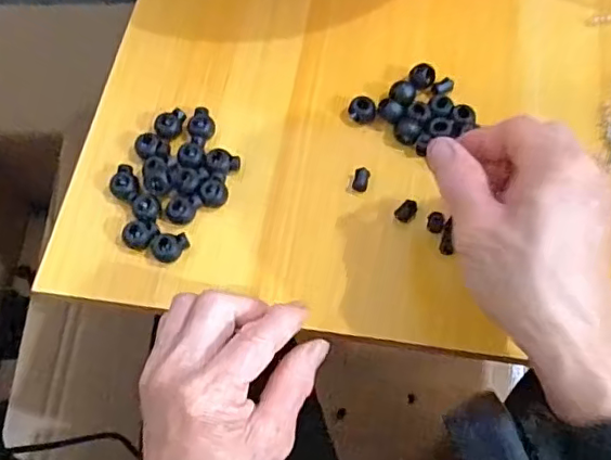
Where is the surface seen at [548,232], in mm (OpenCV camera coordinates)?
(104, 1, 253)

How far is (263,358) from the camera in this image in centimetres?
28.9

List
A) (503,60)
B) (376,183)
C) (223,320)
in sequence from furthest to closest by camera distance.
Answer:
1. (503,60)
2. (376,183)
3. (223,320)

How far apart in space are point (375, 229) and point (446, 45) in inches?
6.32

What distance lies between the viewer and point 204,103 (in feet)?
1.384

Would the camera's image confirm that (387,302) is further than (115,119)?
No

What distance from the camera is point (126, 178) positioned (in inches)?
15.17

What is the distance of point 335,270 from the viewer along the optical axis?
14.26 inches

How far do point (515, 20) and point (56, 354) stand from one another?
52.0cm

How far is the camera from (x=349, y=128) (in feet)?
1.329

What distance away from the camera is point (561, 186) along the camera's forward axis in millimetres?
255

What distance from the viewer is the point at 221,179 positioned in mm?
388

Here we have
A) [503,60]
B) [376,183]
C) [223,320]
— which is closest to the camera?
[223,320]

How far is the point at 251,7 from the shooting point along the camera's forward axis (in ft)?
1.514

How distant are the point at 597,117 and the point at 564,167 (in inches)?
6.63

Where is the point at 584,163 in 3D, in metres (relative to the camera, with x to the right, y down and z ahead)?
(0.122, -0.029, 0.260)

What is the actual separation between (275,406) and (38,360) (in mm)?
402

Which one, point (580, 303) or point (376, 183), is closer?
point (580, 303)

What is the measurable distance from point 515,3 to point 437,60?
3.18 inches

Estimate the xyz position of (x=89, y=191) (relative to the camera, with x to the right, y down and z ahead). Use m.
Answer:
(-0.138, -0.024, 0.393)

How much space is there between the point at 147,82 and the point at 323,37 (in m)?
0.129

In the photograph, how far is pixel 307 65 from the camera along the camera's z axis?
1.420 ft

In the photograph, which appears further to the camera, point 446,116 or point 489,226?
point 446,116
